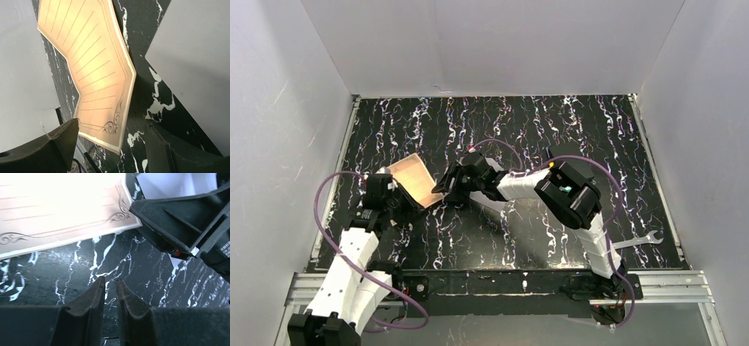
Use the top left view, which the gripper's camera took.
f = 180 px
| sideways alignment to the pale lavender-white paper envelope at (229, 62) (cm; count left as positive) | -5.7 |
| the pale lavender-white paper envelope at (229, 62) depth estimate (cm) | 8.0 |
